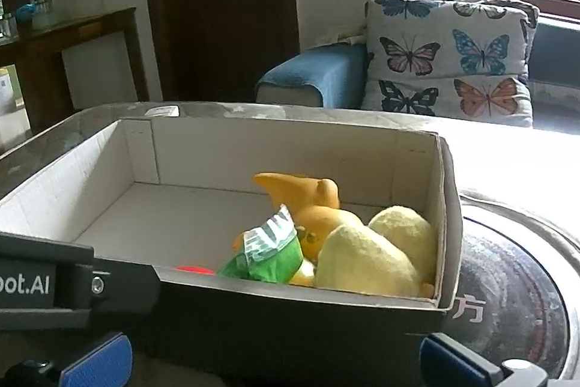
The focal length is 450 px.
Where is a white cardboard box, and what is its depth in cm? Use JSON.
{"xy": [163, 193], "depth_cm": 39.2}
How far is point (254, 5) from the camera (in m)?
2.163
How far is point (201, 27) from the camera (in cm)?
234.3
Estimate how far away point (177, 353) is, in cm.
22.7
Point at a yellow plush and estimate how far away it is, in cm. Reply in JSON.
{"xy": [357, 261], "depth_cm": 20.7}
